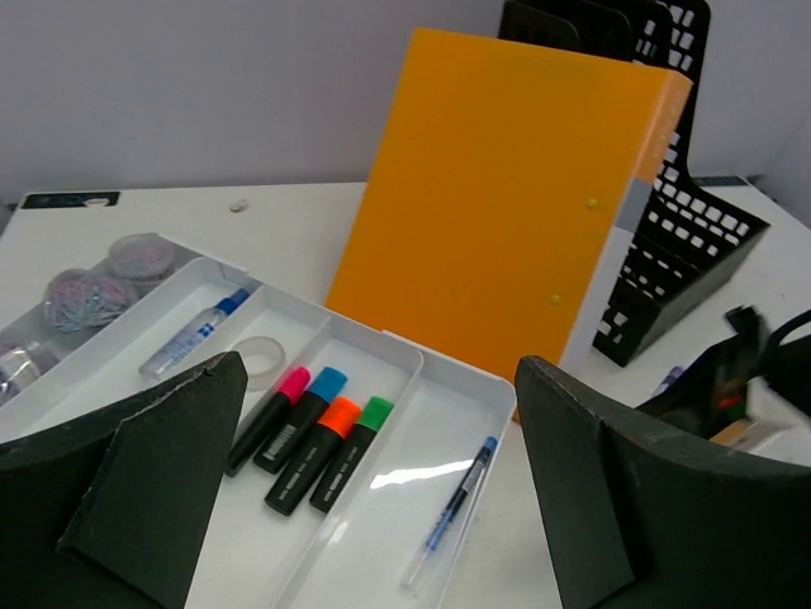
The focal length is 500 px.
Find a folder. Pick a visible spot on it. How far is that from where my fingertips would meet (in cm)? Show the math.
Where the fingertips would meet: pixel (378, 365), depth ≈ 14.9 cm
Folder: pixel (522, 151), depth ≈ 43.3 cm
Ahead = object depth - fingertip depth = 43.3 - 14.9 = 28.4 cm
Right of the fingertips ≈ 11.6 cm
Down from the fingertips ≈ -15.4 cm
Distance = √(ahead² + right² + down²) = √(28.4² + 11.6² + (-15.4)²) = 34.3 cm
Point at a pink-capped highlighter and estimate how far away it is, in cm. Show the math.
Position in the image: (283, 400)
Edges: (227, 474), (307, 370)
Apparent size = √((307 - 227)² + (474 - 370)²) = 131 px
Real size ≈ 10.6 cm
Depth = focal length · real size / apparent size = 500 · 10.6 / 131 = 40.5 cm
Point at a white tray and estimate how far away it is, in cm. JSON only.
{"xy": [266, 558], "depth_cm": 35.1}
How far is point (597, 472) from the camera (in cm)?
8.8
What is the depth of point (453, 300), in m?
0.46
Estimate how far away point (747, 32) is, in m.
0.68
